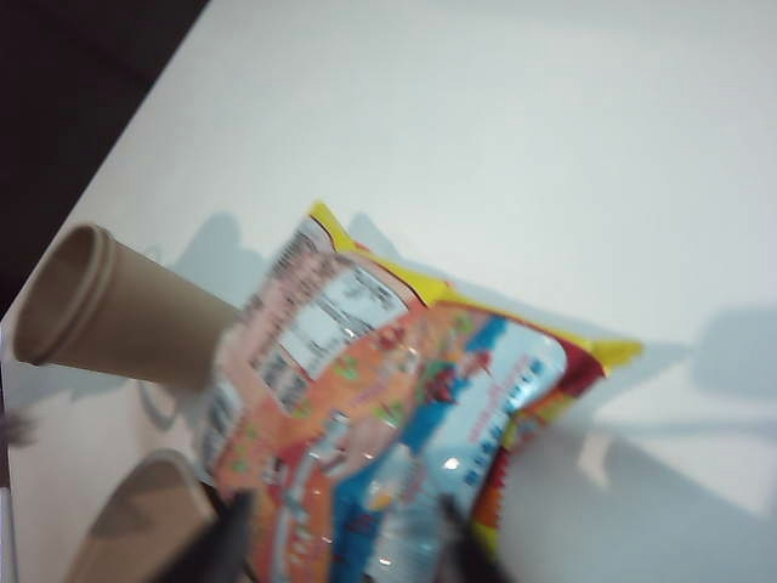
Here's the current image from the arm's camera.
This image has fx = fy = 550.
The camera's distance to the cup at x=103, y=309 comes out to 25.5 cm.
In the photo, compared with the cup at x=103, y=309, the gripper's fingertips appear lower.
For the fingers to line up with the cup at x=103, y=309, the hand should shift 12.8 cm left.
